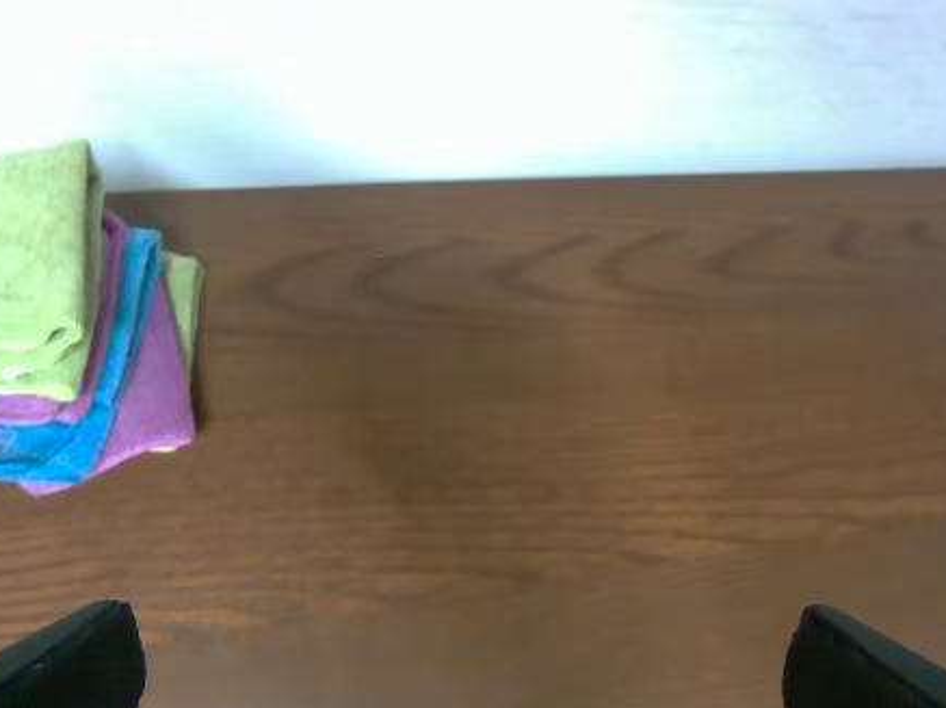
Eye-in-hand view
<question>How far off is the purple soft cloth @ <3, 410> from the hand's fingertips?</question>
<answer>384 millimetres</answer>
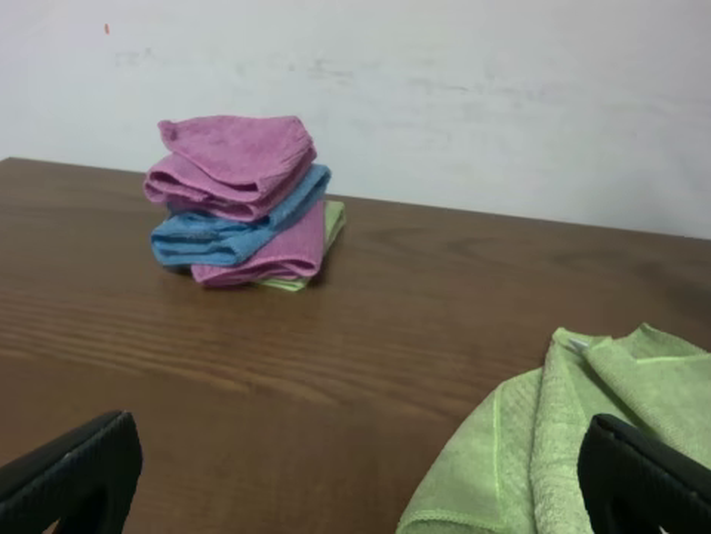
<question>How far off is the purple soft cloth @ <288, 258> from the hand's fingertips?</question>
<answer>321 millimetres</answer>
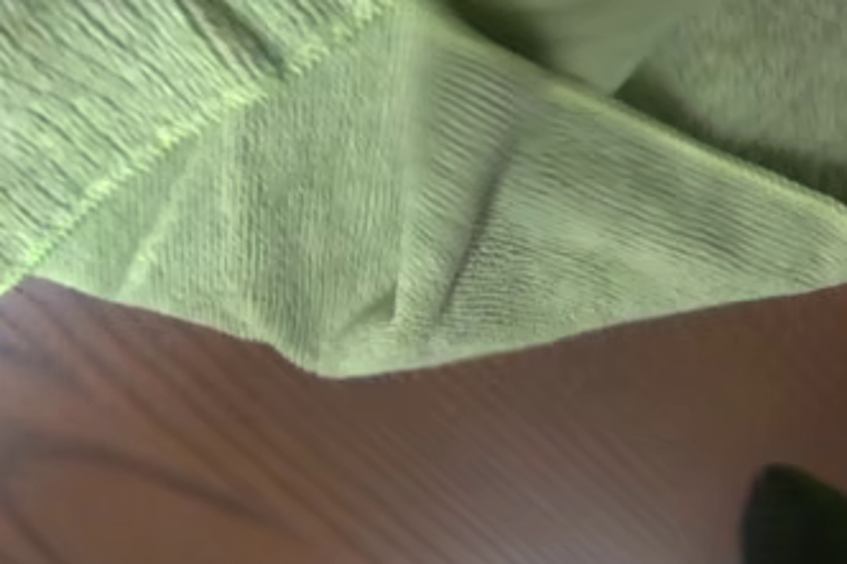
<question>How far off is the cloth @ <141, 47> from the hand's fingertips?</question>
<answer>124 millimetres</answer>
